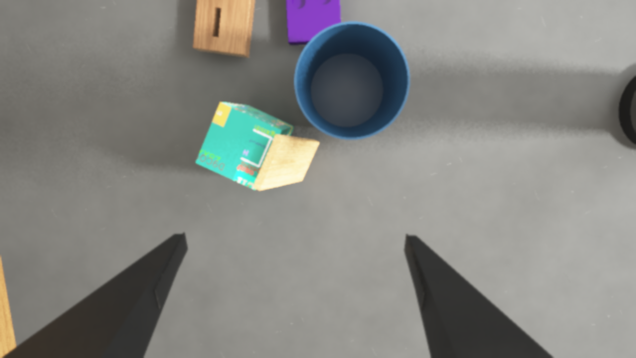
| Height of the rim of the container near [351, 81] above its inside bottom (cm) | 11 |
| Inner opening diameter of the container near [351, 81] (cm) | 8 |
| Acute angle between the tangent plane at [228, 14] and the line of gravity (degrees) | 90 |
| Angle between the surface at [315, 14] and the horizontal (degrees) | 0 |
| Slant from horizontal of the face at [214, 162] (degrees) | 0 |
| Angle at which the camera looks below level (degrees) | 81 |
